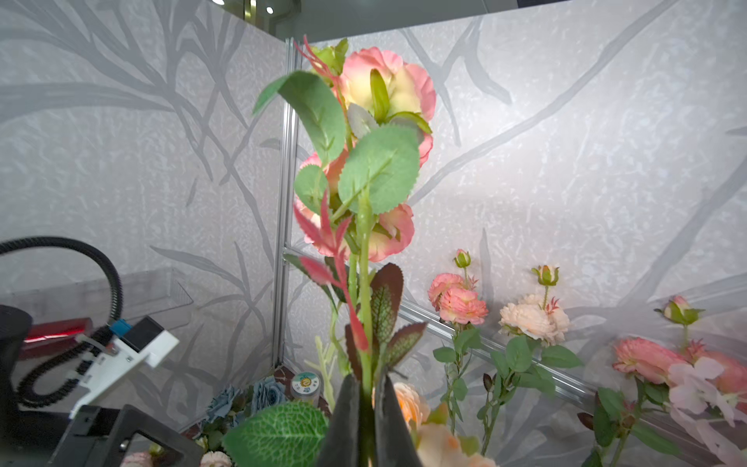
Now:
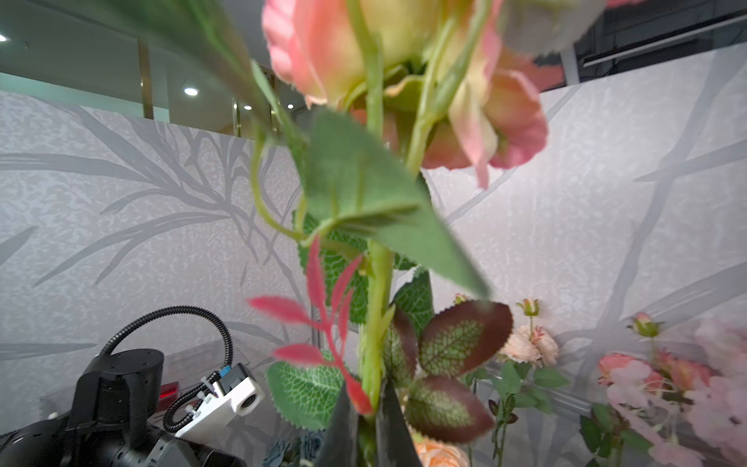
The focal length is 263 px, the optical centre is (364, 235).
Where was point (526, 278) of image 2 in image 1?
[545, 241]
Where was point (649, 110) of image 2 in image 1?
out of view
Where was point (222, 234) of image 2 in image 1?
[160, 133]
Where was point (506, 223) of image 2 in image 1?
[537, 172]
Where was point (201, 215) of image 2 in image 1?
[127, 96]
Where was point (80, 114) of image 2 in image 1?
out of view
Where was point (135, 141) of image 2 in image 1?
out of view
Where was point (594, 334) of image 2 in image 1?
[611, 313]
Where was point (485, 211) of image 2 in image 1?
[513, 154]
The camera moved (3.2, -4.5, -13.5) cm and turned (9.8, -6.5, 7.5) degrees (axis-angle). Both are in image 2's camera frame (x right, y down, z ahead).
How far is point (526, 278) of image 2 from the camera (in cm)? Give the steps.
In image 1: (545, 241)
Lens distortion: small
Corrected for the turn = (545, 241) rotated by (-9.8, 6.5, -7.5) degrees = (598, 261)
Parallax in x = 598 - 526 = 72 px
Pixels from centre = 598 - 364 = 234 px
Depth = (focal length * move right - pixels from centre * move ahead) / parallax = (263 * 3.2 - 234 * (-13.5)) / 72 = (841.6 - (-3159)) / 72 = 4000.6 / 72 = 55.6 cm
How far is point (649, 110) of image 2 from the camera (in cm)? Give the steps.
In image 1: out of view, so can't triangulate
Depth: about 41.6 cm
